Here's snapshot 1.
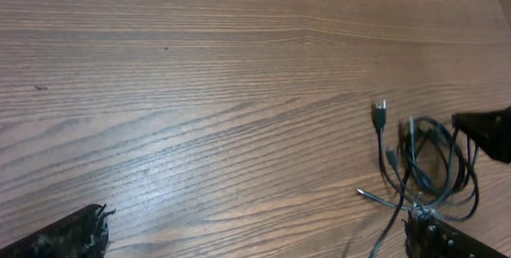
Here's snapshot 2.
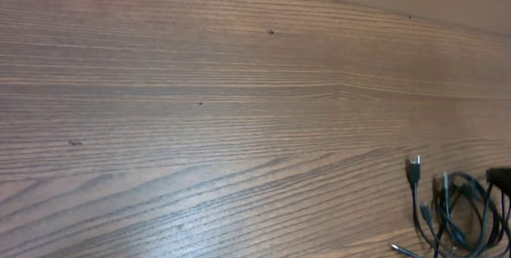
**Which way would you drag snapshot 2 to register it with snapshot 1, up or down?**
up

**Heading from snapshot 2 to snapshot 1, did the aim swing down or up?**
down

